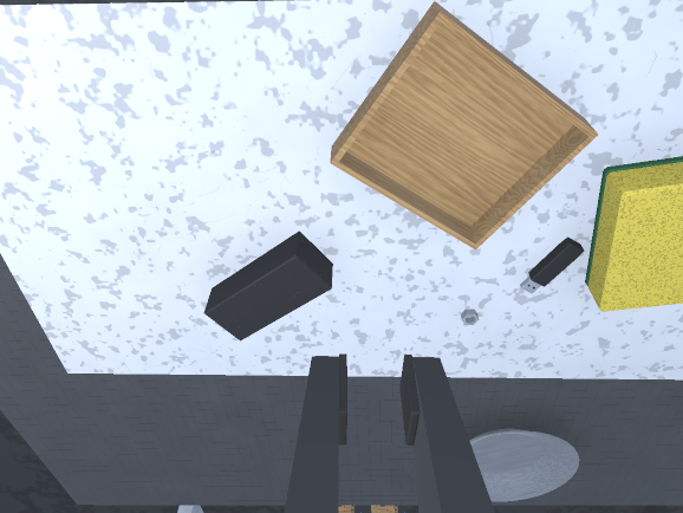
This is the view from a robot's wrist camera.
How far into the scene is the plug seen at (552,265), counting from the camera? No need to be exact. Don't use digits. thirty-nine centimetres
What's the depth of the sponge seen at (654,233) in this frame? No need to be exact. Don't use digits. thirty-four centimetres
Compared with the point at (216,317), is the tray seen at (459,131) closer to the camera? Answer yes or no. yes
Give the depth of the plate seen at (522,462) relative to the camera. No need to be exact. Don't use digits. fifty-eight centimetres
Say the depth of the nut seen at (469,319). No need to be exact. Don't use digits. forty-four centimetres
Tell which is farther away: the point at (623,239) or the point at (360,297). the point at (360,297)
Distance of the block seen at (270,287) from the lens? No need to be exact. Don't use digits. thirty-eight centimetres
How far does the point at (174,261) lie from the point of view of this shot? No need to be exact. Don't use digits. forty-one centimetres
